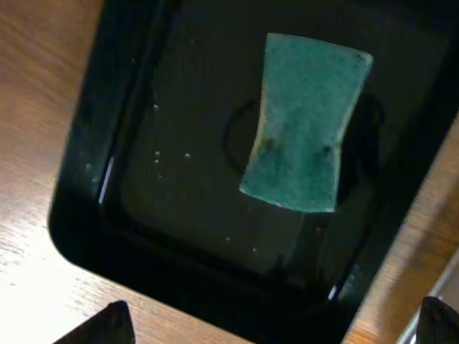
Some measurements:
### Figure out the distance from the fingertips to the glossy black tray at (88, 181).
20.1 centimetres

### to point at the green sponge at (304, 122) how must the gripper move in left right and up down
Right: 1.5 centimetres; up: 0.7 centimetres

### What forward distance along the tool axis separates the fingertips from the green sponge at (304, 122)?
13.5 centimetres

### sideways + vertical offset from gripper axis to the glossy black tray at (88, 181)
Left: 12.1 centimetres; down: 3.9 centimetres

